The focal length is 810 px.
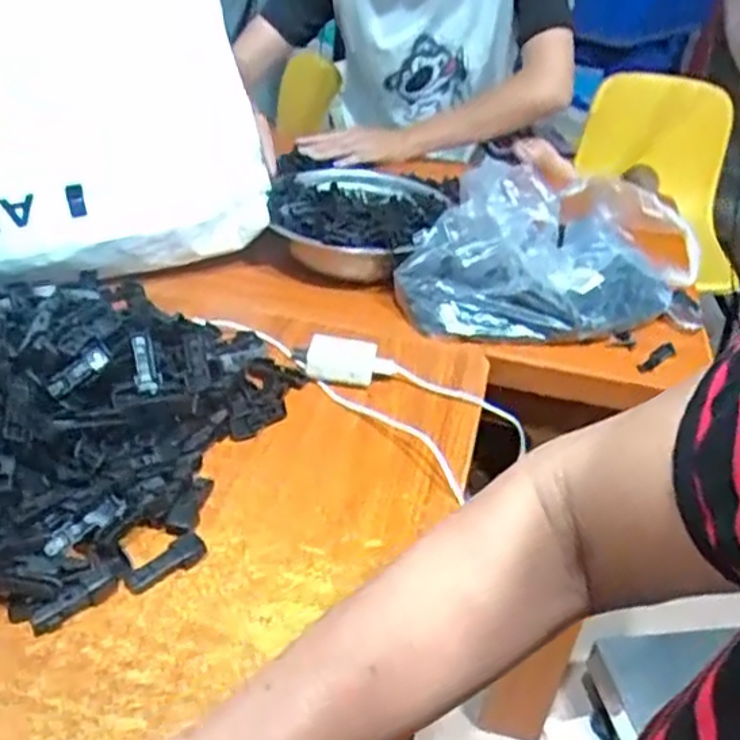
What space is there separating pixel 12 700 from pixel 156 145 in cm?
99.4

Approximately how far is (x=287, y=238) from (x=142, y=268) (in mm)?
149

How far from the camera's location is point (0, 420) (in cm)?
52.3

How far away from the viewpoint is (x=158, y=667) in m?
0.438

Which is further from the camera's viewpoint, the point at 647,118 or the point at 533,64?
the point at 647,118

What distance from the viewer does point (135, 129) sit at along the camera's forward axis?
3.907 ft

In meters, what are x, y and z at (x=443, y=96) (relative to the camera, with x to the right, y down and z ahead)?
(0.117, -0.437, 1.292)

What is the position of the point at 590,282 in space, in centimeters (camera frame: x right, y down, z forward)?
(21.1, -8.4, 77.3)

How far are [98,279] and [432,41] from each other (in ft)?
2.450

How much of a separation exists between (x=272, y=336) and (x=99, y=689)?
14.40 inches

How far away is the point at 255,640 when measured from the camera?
458mm

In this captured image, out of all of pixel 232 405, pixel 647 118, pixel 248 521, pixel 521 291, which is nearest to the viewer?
pixel 248 521

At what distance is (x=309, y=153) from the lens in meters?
1.125

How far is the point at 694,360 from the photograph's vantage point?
0.782m

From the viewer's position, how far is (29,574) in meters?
0.461

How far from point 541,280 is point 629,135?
55.51 inches

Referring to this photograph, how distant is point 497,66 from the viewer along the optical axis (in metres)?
1.270

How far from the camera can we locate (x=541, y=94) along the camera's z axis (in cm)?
111.3

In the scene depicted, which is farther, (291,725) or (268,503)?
(268,503)

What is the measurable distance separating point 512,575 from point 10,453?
0.329 metres

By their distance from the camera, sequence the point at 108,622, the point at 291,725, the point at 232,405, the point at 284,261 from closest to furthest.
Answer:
the point at 291,725, the point at 108,622, the point at 232,405, the point at 284,261

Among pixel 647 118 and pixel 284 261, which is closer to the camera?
pixel 284 261

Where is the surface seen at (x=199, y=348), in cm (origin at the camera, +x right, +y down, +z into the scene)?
(-13.5, -1.7, 64.1)
